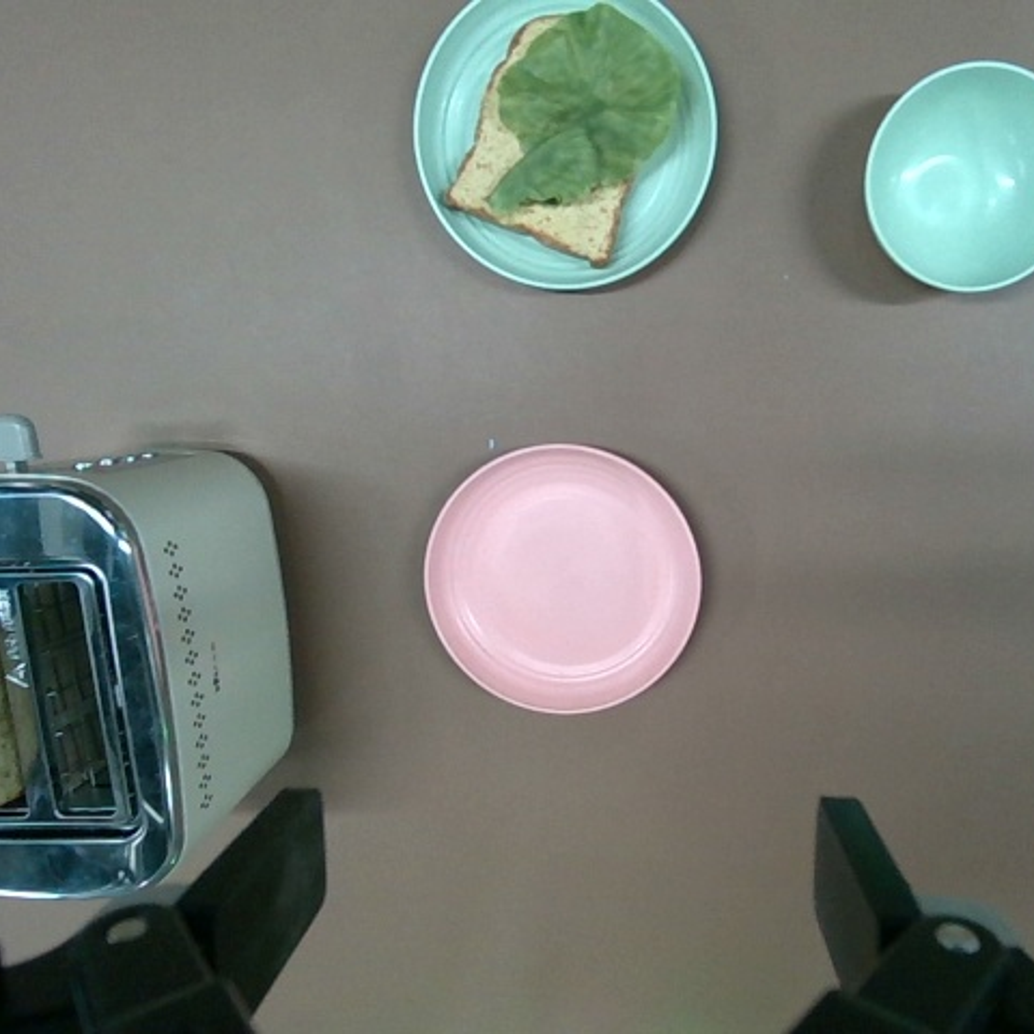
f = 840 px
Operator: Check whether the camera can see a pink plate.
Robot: yes
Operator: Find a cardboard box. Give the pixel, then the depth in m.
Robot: The camera can't see the cardboard box from here.
